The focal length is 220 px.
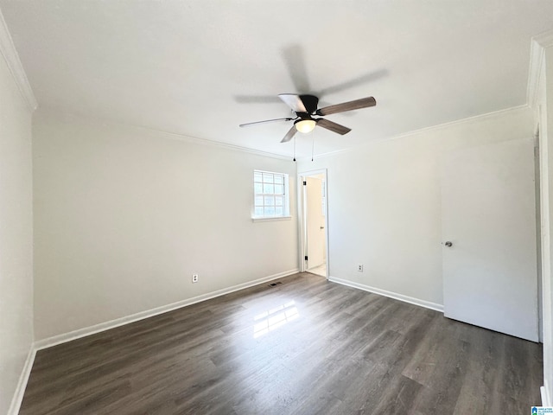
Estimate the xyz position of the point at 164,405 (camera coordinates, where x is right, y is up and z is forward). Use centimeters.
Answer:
(-80, -142, 159)

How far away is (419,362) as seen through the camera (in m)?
1.99

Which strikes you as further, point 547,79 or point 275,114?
point 275,114

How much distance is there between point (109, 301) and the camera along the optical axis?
265 cm

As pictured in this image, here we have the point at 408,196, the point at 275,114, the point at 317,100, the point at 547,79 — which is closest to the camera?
the point at 547,79

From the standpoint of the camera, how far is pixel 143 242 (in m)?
2.90

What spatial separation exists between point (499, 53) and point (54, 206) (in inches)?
163

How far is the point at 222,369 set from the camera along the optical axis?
1.94 meters

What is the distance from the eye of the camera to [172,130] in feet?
9.77

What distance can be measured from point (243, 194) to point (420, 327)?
309cm

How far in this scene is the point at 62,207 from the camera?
2396 millimetres

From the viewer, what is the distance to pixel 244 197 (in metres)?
3.95

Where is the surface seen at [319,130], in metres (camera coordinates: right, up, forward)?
(0.58, 1.05, 3.01)

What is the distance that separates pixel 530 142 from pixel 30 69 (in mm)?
4461

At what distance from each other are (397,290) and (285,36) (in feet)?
11.6

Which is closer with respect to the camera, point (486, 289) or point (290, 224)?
point (486, 289)

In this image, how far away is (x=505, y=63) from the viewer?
66.4 inches

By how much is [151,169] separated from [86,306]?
1763 mm

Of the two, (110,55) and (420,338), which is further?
(420,338)

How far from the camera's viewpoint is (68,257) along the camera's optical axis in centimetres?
242

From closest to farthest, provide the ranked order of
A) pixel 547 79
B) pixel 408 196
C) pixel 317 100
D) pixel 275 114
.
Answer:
pixel 547 79 < pixel 317 100 < pixel 275 114 < pixel 408 196

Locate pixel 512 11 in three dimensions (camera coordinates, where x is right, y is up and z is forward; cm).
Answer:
(132, 109, 124)

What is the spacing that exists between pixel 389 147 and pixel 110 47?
3.46m
